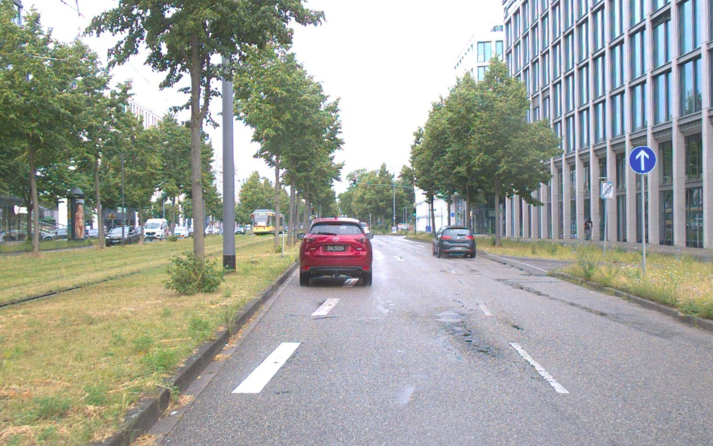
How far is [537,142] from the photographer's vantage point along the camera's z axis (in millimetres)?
42551

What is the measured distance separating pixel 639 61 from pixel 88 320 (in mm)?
47988

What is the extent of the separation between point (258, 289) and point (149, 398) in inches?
385

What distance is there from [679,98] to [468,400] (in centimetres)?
4385

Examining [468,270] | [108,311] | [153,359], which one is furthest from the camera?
[468,270]

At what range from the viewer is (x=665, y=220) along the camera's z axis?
51.9 meters

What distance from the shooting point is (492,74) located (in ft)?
148

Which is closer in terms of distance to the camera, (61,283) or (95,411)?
(95,411)

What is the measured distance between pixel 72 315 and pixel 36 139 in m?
27.9

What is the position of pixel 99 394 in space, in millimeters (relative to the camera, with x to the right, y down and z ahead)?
(-1894, 1204, 5620)

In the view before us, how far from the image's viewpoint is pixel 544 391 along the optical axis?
6.98 m

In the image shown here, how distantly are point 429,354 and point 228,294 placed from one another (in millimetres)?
5898

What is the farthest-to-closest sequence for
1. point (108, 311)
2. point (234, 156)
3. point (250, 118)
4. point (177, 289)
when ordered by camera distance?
point (250, 118), point (234, 156), point (177, 289), point (108, 311)

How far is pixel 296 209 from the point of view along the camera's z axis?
55589 mm

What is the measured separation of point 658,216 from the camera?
2236 inches

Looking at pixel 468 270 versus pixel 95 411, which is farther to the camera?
pixel 468 270

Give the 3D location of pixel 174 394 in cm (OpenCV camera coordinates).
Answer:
(-153, 138, 639)

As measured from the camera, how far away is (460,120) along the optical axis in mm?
46192

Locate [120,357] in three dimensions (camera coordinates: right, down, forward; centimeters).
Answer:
(-235, 127, 758)

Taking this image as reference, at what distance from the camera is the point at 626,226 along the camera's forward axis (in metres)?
53.2

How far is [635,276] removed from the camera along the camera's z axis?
16.5 metres

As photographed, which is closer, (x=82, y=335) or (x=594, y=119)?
(x=82, y=335)

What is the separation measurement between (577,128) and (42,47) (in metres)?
44.5
